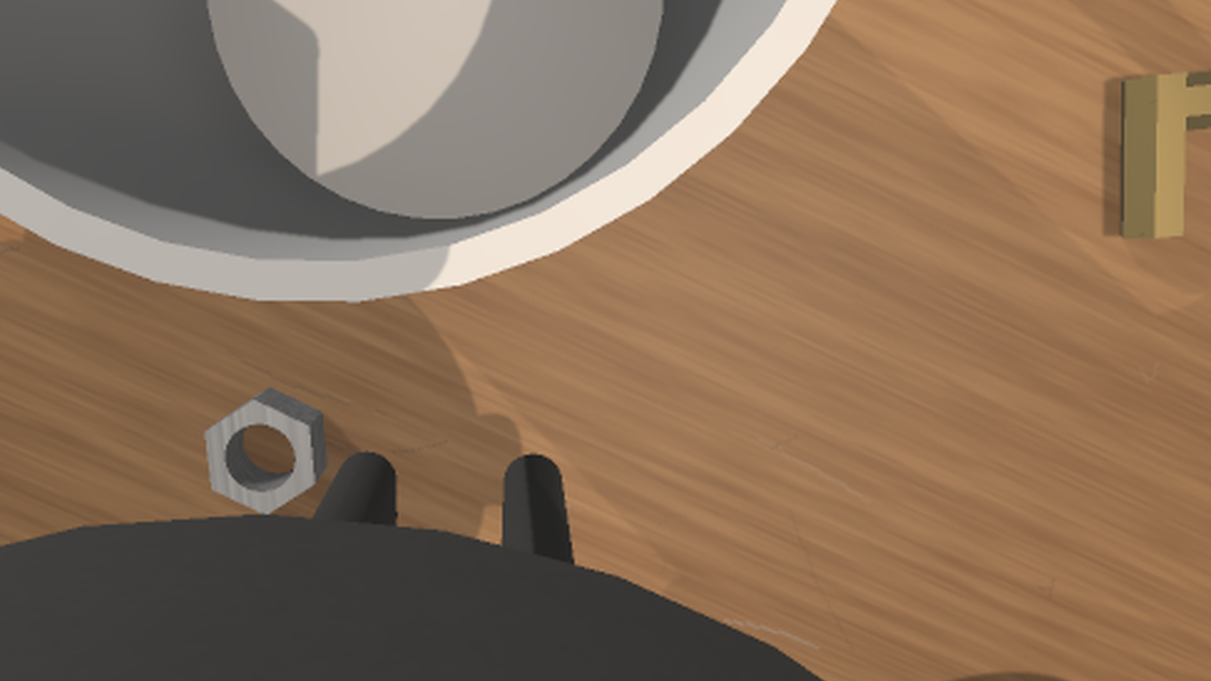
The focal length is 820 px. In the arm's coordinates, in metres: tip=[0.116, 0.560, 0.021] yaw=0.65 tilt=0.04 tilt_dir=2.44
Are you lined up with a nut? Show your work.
Nut: at (252, 478)
Going straight down, the gripper lands at: (460, 455)
Gap right in the image: about -0.039 m
Gap up in the image: about -0.003 m
Image right, in the arm's axes = (cos(yaw), sin(yaw)) = (cos(0.65), sin(0.65)) = (0.796, 0.605)
Image up, in the arm's axes = (-sin(yaw), cos(yaw)) = (-0.605, 0.796)
Move = gap right * image right + gap up * image up = -0.039 * (0.796, 0.605) + (-0.003) * (-0.605, 0.796) = (-0.029, -0.026) m
Target = tip + move = (0.116, 0.560) + (-0.029, -0.026) = (0.087, 0.534) m
Length of the move = sqrt((-0.029)^2 + (-0.026)^2) = 0.039 m
Lined up (within 0.02 m)? 0.039 >= 0.02, so no
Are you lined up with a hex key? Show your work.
Hex key: at (1194, 108)
Going straight down, the gripper lands at: (460, 455)
Gap right in the image: about 0.129 m
Gap up in the image: about 0.068 m
Image right, in the arm's axes = (cos(yaw), sin(yaw)) = (cos(0.65), sin(0.65)) = (0.796, 0.605)
Image up, in the arm's axes = (-sin(yaw), cos(yaw)) = (-0.605, 0.796)
Move = gap right * image right + gap up * image up = 0.129 * (0.796, 0.605) + 0.068 * (-0.605, 0.796) = (0.062, 0.132) m
Target = tip + move = (0.116, 0.560) + (0.062, 0.132) = (0.178, 0.692) m
Length of the move = sqrt(0.062^2 + 0.132^2) = 0.146 m
Lined up (within 0.02 m)? 0.146 >= 0.02, so no
